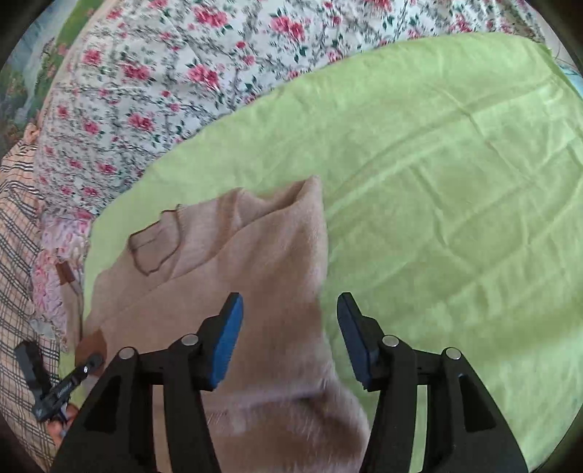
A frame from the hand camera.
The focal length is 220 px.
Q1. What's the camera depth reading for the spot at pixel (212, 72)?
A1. 25.4 cm

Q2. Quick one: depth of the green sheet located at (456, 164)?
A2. 13.7 cm

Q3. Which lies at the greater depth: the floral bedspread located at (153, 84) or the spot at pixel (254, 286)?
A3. the floral bedspread located at (153, 84)

